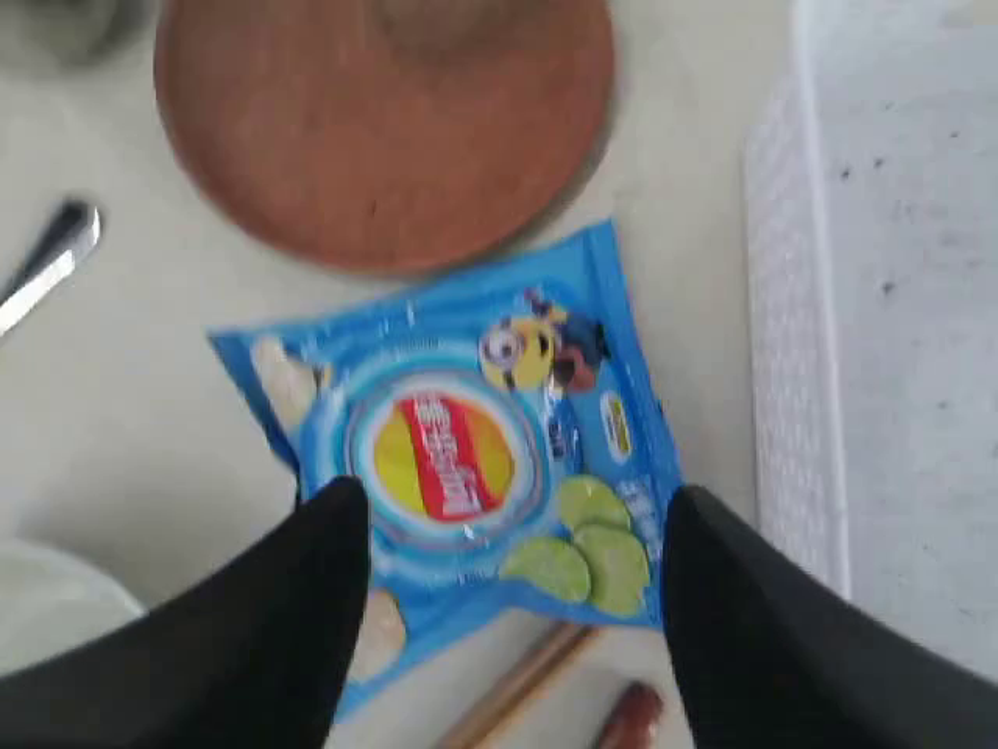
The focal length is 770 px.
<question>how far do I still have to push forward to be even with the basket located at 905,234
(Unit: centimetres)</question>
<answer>Estimated 14.8 centimetres.</answer>
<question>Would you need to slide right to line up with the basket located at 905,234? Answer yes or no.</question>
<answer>Yes</answer>
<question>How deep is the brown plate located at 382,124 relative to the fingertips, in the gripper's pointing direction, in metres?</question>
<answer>About 0.178 metres along the axis.</answer>
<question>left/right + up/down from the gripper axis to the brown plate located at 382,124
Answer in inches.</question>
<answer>The sideways and vertical offset from the gripper's axis to the brown plate located at 382,124 is 1.6 inches to the left and 2.0 inches up.</answer>
